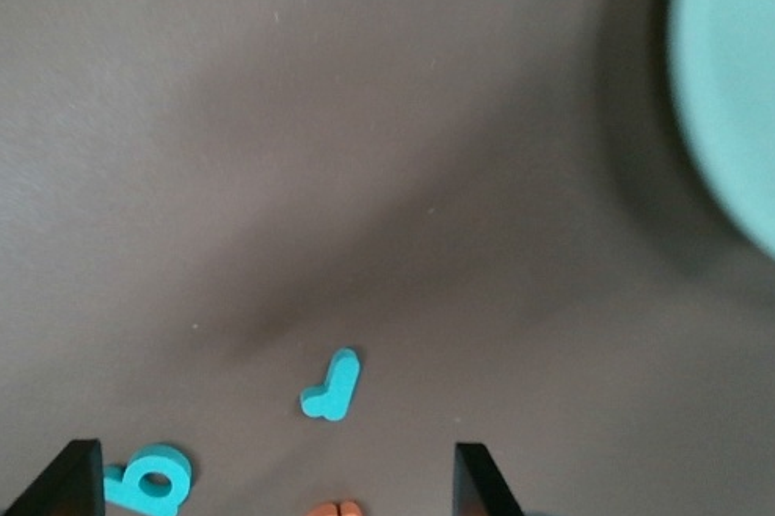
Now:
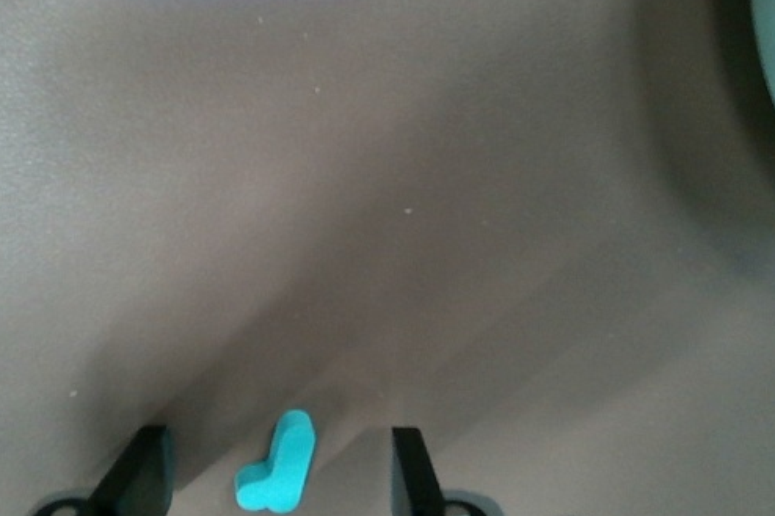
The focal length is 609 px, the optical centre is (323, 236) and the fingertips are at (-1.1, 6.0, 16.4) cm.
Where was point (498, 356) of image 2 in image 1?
[493, 320]
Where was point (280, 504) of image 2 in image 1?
[332, 413]
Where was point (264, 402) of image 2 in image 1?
[323, 340]
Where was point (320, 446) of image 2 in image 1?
[362, 374]
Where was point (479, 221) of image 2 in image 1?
[481, 221]
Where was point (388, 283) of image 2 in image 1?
[415, 261]
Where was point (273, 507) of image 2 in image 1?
[327, 415]
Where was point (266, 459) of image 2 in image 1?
[323, 382]
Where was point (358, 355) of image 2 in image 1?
[391, 311]
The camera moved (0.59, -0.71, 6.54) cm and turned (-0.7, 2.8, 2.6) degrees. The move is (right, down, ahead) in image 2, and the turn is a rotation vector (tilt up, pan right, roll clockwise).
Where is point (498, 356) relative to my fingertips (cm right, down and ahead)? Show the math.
In image 1: (493, 320)
Lens distortion: small
Without the rotation = (493, 320) rotated by (0.7, -2.8, -2.6) degrees = (465, 304)
Shift in y = 304 − 356 = -52 px
Pixels from centre = 304 − 236 = 68 px
Depth = (focal length × move down − pixels from centre × move ahead) ÷ shift = (609 × (-0.71) − 68 × 6.54) ÷ (-52) = (-432.39 − 444.72) ÷ (-52) = -877.11 ÷ (-52) = 16.9 cm
Right of the camera = (x − centre x) × depth ÷ focal length = (498 − 323) × 16.9 ÷ 609 = 4.9 cm
Down from the camera = (y − centre y) × depth ÷ focal length = (356 − 236) × 16.9 ÷ 609 = 3.3 cm
Offset = (right, down, depth) − fingertips = (4.9, 3.3, 16.9) − (-1.1, 6.0, 16.4) = (6.0, -2.7, 0.5) cm
Between the fingers? no
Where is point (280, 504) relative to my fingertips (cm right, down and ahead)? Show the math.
In image 1: (332, 413)
Lens distortion: small
Without the rotation = (332, 413) rotated by (0.7, -2.8, -2.6) degrees = (310, 405)
Shift in y = 405 − 504 = -99 px
Pixels from centre = 405 − 236 = 169 px
Depth = (focal length × move down − pixels from centre × move ahead) ÷ shift = (609 × (-0.71) − 169 × 6.54) ÷ (-99) = (-432.39 − 1105.26) ÷ (-99) = -1537.65 ÷ (-99) = 15.5 cm
Right of the camera = (x − centre x) × depth ÷ focal length = (280 − 323) × 15.5 ÷ 609 = -1.1 cm
Down from the camera = (y − centre y) × depth ÷ focal length = (504 − 236) × 15.5 ÷ 609 = 6.8 cm
Offset = (right, down, depth) − fingertips = (-1.1, 6.8, 15.5) − (-1.1, 6.0, 16.4) = (0.0, 0.8, -0.9) cm
Between the fingers? yes
